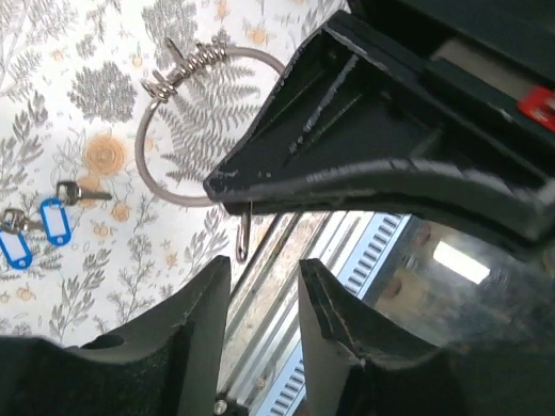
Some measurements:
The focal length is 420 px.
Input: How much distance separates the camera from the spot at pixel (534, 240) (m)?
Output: 0.125 m.
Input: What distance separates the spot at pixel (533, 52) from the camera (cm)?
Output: 10.2 cm.
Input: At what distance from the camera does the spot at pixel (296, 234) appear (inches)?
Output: 17.7 in.
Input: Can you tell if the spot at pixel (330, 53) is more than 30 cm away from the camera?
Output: No.
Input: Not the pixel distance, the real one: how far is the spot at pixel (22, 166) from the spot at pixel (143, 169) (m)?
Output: 0.113 m.
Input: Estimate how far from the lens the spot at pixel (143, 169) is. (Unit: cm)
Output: 41.3 cm.
